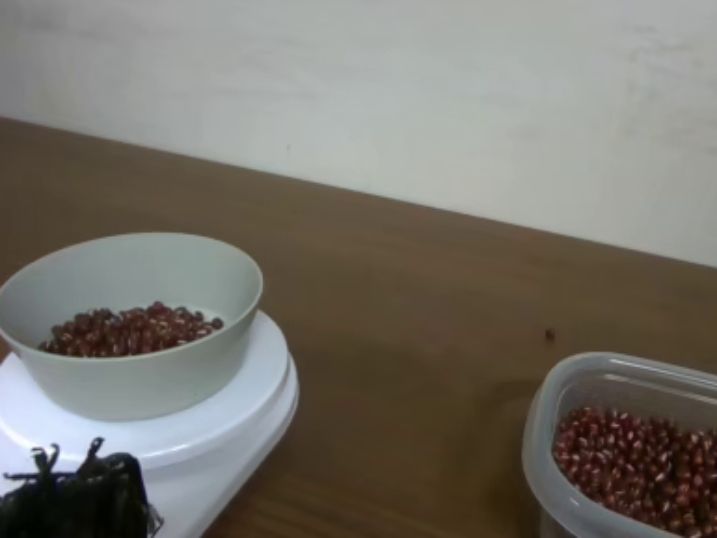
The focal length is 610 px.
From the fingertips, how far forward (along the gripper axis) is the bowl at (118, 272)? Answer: Still 23.5 centimeters.
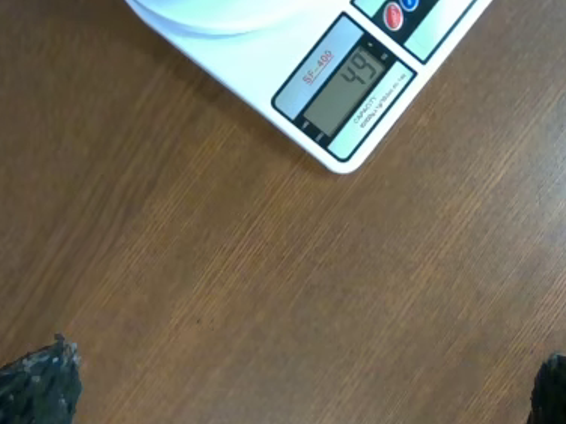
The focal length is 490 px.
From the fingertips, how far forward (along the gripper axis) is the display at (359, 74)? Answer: Still 21.3 centimeters.
